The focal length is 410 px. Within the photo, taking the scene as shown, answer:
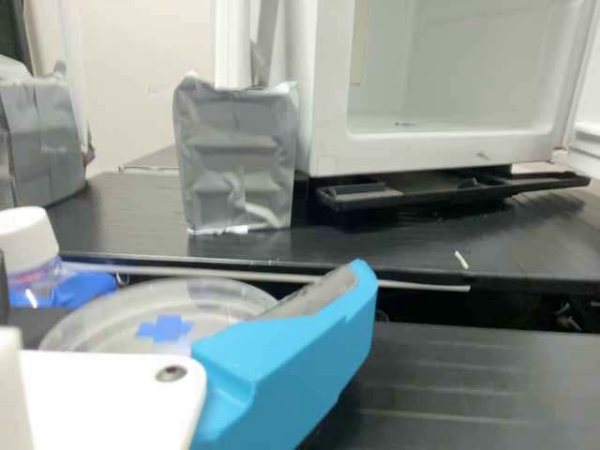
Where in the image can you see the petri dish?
(122, 315)

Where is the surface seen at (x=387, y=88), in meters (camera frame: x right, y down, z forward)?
(0.136, -0.221, 0.664)

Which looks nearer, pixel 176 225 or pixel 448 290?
pixel 448 290

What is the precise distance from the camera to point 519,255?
0.300m

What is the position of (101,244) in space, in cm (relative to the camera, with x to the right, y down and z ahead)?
(-15.5, 1.5, 31.7)

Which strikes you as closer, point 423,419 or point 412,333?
point 423,419

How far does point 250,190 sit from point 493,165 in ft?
0.898

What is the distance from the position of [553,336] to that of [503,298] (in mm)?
88

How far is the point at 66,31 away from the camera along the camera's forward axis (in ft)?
1.037

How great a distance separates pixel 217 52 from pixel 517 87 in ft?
1.239

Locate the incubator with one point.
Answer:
(427,152)

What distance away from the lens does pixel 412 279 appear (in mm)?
276

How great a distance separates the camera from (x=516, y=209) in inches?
16.09

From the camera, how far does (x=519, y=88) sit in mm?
494

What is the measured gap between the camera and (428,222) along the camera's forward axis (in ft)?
1.199

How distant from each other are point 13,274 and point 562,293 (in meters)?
0.331

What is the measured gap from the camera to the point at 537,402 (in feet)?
0.524

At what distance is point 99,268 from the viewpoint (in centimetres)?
30.0

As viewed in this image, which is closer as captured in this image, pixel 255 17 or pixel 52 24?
pixel 255 17
